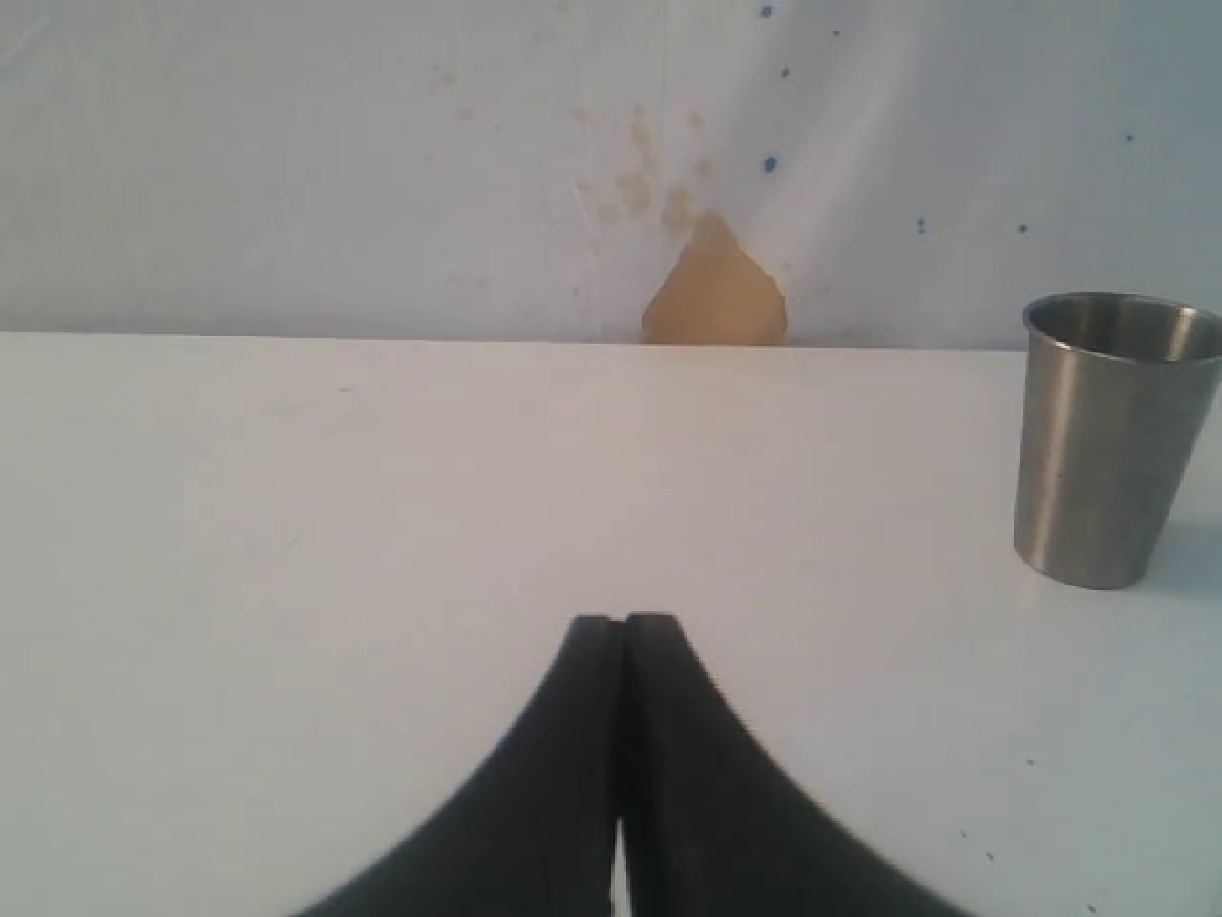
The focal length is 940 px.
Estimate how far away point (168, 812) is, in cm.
32.9
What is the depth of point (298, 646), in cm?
40.6
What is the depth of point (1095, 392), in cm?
40.4
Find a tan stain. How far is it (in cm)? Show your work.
Position in the image: (718, 297)
Endpoints: (714, 213), (714, 342)
Size in the image = 342 - 213 = 129 px
True size ≈ 9.7 cm
Depth = focal length * true size / size in the image = 940 * 9.7 / 129 = 70.7 cm
